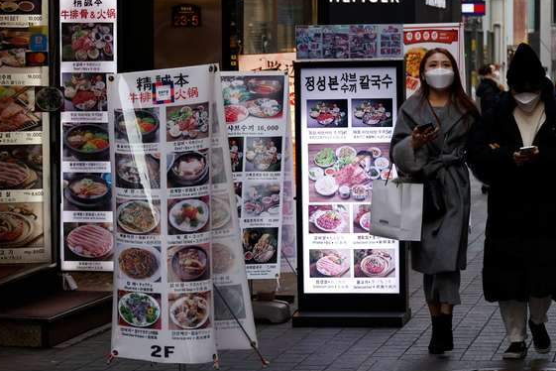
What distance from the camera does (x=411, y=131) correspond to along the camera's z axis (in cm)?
971

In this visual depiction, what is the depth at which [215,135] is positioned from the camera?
26.3ft

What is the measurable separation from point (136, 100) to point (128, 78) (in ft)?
0.40

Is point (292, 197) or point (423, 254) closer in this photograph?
point (423, 254)

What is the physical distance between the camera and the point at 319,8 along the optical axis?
20868 mm

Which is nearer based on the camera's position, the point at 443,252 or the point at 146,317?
the point at 146,317

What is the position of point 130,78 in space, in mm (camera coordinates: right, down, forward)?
(-768, -554, 7883)

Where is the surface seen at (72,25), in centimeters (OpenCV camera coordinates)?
(-151, -118, 1116)

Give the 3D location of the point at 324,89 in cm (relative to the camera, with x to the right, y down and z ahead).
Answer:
(33, -68, 1072)

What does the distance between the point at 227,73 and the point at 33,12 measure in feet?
5.08

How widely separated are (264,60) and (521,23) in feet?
165

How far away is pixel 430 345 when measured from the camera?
9.64m

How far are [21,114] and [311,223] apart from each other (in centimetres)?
233

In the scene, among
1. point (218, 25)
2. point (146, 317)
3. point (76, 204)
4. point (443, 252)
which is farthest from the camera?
point (218, 25)

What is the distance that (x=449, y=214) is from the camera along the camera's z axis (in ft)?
31.4

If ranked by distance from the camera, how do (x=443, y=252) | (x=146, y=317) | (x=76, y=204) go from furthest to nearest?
1. (x=76, y=204)
2. (x=443, y=252)
3. (x=146, y=317)

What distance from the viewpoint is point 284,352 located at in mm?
9878

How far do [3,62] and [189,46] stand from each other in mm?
5716

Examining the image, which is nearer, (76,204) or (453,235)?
(453,235)

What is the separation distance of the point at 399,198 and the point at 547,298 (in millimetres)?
1106

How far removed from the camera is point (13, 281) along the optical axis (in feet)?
35.7

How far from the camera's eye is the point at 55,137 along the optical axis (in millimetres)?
11338

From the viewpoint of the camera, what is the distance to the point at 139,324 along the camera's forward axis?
8003 millimetres
